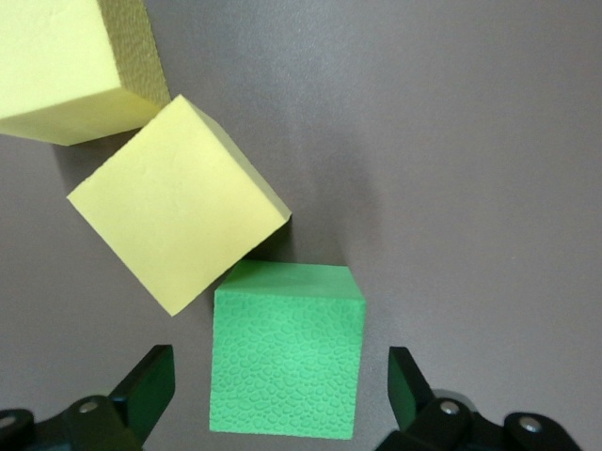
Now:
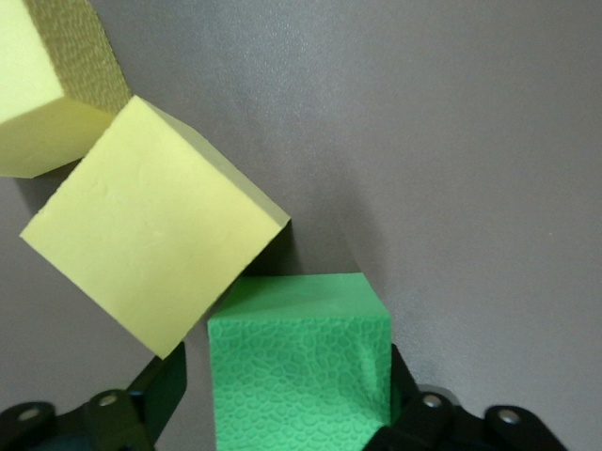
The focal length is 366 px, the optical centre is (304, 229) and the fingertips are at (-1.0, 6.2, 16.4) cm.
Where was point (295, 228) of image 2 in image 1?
[294, 223]
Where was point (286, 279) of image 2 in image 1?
[281, 265]
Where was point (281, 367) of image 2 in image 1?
[272, 335]
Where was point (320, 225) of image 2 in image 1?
[316, 222]
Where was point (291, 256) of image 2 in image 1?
[287, 247]
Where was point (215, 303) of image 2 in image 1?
[222, 276]
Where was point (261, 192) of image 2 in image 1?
[270, 187]
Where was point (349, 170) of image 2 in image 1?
[348, 179]
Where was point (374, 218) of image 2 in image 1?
[365, 222]
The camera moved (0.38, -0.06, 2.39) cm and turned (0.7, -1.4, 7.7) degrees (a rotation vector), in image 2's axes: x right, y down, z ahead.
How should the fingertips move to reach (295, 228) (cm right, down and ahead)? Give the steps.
In image 1: (294, 223)
Lens distortion: small
Without the rotation = (294, 223) rotated by (-0.7, 1.4, -7.7) degrees = (303, 228)
Shift in x = 303 - 295 = 8 px, too small to triangulate
Depth ≈ 17.6 cm
Right of the camera = (x - centre x) · depth / focal length = (295 - 304) · 17.6 / 366 = -0.4 cm
Down from the camera = (y - centre y) · depth / focal length = (228 - 229) · 17.6 / 366 = 0.0 cm
From the fingertips = (right, down, depth) - fingertips = (-0.4, 0.0, 17.6) - (-1.0, 6.2, 16.4) = (0.6, -6.2, 1.2) cm
Between the fingers? no
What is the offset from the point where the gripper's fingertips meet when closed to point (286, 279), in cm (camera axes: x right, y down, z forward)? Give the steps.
In image 1: (281, 265)
Lens distortion: small
Without the rotation = (281, 265) rotated by (-0.7, 1.4, -7.7) degrees = (295, 272)
Shift in x = 295 - 286 = 9 px, too small to triangulate
Depth ≈ 17.1 cm
Right of the camera = (x - centre x) · depth / focal length = (286 - 304) · 17.1 / 366 = -0.8 cm
Down from the camera = (y - centre y) · depth / focal length = (279 - 229) · 17.1 / 366 = 2.3 cm
From the fingertips = (right, down, depth) - fingertips = (-0.8, 2.3, 17.1) - (-1.0, 6.2, 16.4) = (0.2, -3.9, 0.7) cm
Between the fingers? no
